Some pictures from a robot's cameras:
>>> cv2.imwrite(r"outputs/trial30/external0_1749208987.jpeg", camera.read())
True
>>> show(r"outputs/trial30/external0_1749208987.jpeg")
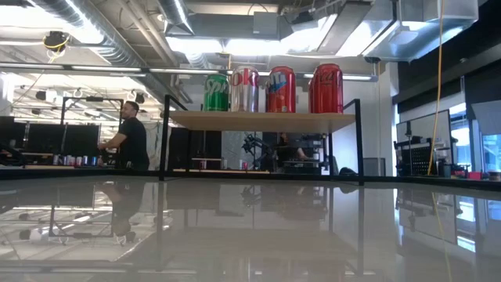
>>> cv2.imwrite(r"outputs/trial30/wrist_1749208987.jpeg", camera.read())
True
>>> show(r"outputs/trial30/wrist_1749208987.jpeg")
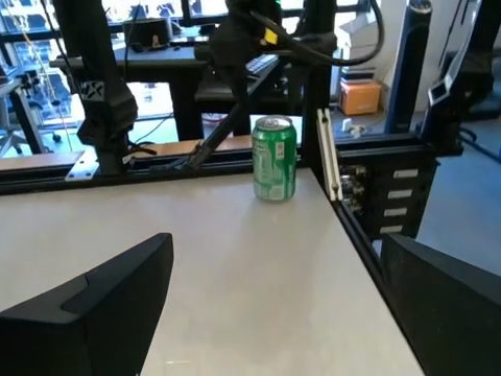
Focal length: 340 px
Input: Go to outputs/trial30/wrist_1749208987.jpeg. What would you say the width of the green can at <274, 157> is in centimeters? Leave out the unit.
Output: 6.3
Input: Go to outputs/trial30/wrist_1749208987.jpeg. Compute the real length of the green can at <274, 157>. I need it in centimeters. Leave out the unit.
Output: 12.5
